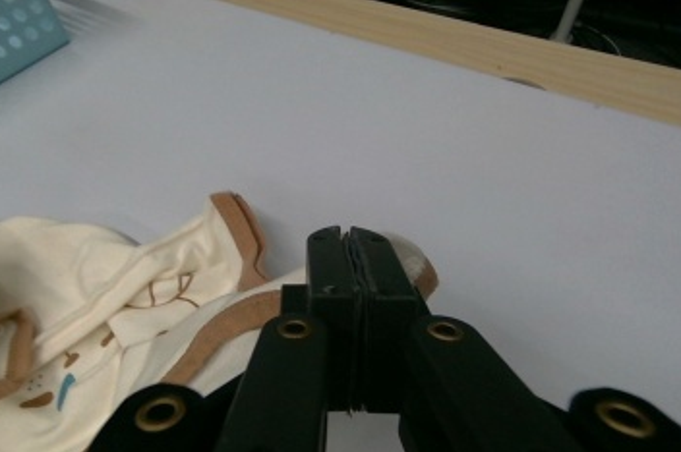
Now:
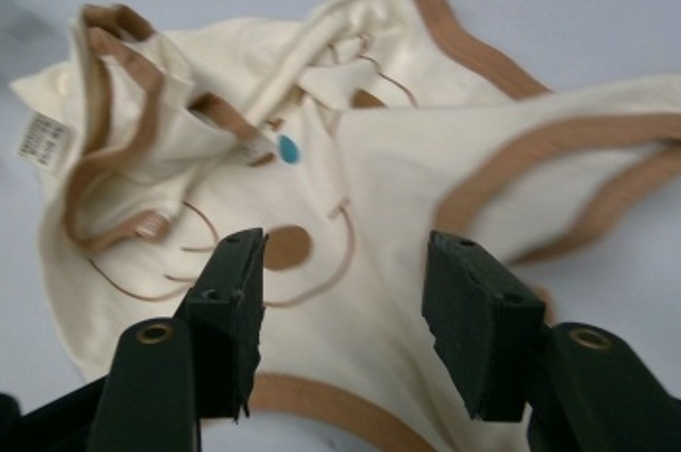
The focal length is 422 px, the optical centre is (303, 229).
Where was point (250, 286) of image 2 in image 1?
on the gripper
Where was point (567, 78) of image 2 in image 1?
hidden
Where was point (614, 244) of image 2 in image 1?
out of view
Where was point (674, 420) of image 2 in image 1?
on the gripper
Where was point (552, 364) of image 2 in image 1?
on the gripper
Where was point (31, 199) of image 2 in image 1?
out of view
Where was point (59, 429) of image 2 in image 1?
on the gripper
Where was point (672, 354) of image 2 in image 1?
out of view
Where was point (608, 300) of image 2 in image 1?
out of view
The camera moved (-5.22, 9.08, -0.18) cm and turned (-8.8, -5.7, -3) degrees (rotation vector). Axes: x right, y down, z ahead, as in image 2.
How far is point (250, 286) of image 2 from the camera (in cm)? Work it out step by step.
Match in image 1: it moves with the camera, so can't triangulate
Depth by eye ≈ 8.3 cm
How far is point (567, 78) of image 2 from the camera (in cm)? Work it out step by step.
Match in image 1: hidden, so can't triangulate
Depth by eye ≈ 18.5 cm
